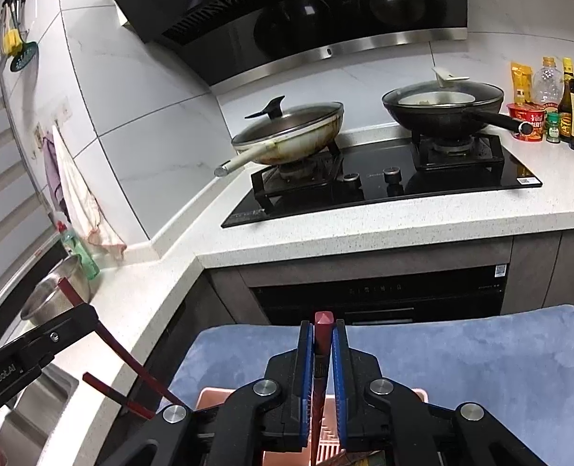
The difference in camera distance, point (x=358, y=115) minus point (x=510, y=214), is 0.54m.
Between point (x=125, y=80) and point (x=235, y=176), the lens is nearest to point (x=125, y=80).
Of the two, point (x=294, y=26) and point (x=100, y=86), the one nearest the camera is point (x=100, y=86).
